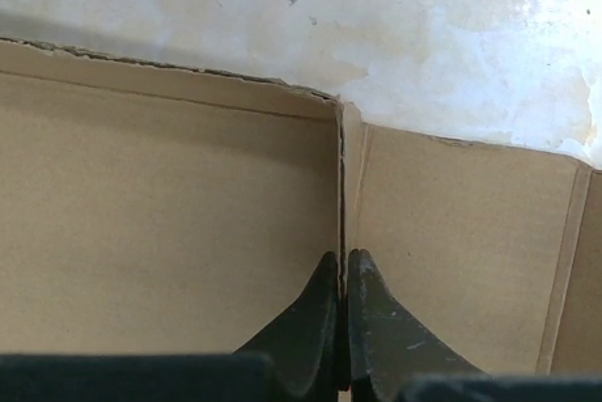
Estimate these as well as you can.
Question: How far apart are the jaw tips and the cardboard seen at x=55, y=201? Answer in metres. Leave out the unit.
Answer: 0.094

